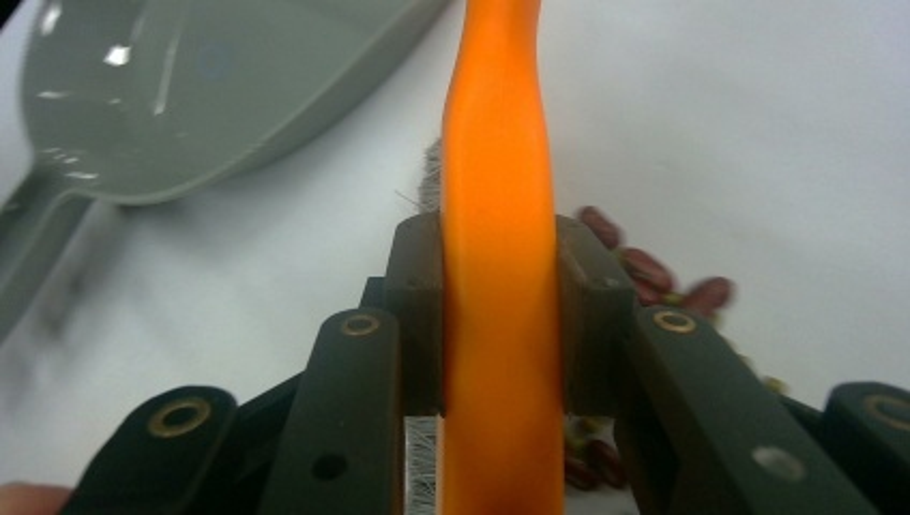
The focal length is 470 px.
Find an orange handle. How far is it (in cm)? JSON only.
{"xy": [501, 449], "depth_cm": 8.0}
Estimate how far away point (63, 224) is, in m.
0.176
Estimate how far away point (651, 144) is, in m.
0.139
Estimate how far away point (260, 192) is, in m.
0.185
